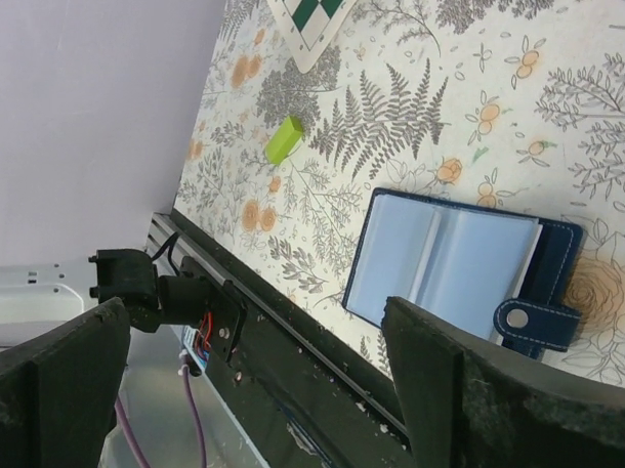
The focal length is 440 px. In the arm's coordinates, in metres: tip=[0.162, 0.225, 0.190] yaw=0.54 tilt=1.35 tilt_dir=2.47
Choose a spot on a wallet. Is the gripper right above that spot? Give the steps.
Wallet: at (475, 261)
Going straight down, the gripper lands at: (505, 328)
Error right in the image ≈ -0.022 m
Error up in the image ≈ 0.043 m
Image right, in the arm's axes = (cos(yaw), sin(yaw)) = (cos(0.54), sin(0.54)) = (0.858, 0.514)
Image up, in the arm's axes = (-sin(yaw), cos(yaw)) = (-0.514, 0.858)
Move = error right × image right + error up × image up = -0.022 × (0.858, 0.514) + 0.043 × (-0.514, 0.858) = (-0.041, 0.026) m
New position = tip + move = (0.162, 0.225) + (-0.041, 0.026) = (0.121, 0.251) m
Distance to move = √((-0.041)² + 0.026²) = 0.049 m
Lined up (within 0.02 m)? 0.049 ≥ 0.02, so no
